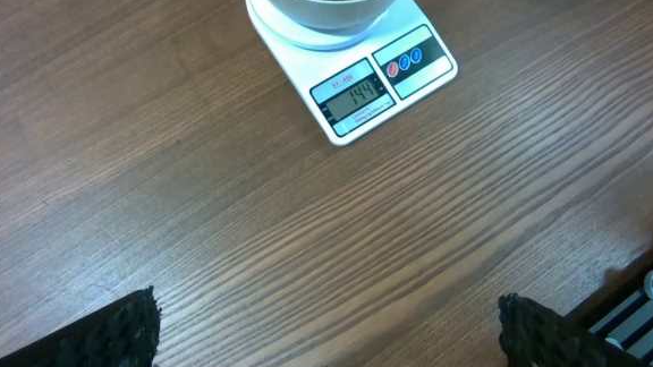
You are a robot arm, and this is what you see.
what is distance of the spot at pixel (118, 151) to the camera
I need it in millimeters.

352mm.

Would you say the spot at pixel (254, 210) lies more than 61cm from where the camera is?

No.

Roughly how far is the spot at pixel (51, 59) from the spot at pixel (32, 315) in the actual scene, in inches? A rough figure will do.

10in.

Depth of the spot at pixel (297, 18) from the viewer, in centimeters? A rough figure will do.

31cm.

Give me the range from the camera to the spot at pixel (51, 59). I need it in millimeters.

369mm.

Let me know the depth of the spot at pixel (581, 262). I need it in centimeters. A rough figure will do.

34cm.

